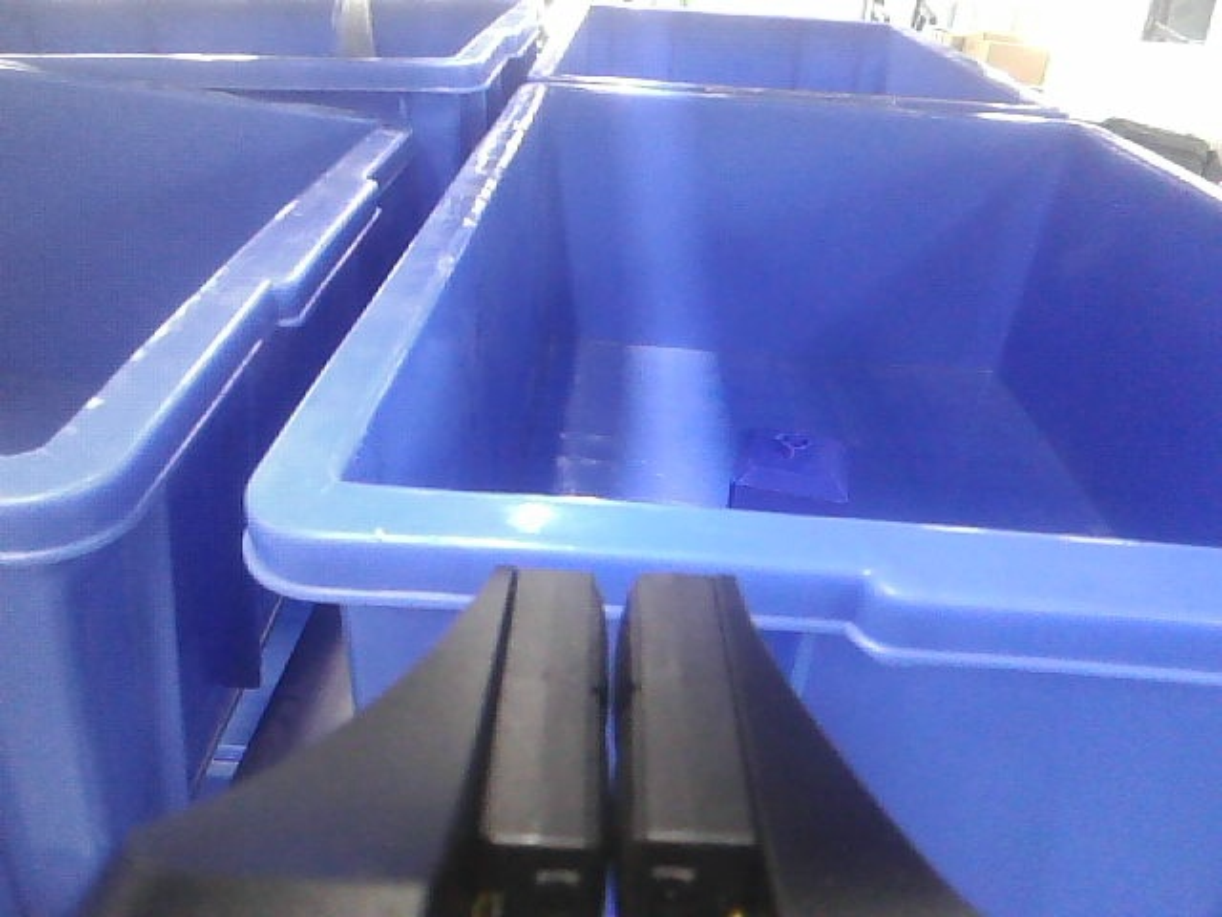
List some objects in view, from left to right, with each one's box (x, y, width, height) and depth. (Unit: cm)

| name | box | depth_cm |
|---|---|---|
| blue plastic bin | [0, 69, 411, 846] | 50.7 |
| blue plastic bin | [246, 84, 976, 833] | 61.9 |
| blue plastic bin | [531, 6, 519, 107] | 100.2 |

